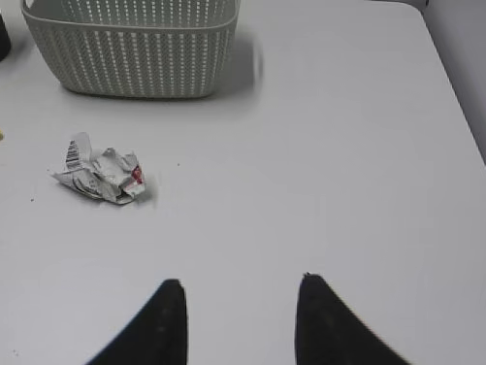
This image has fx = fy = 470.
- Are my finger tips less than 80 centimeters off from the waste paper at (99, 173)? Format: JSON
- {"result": true}
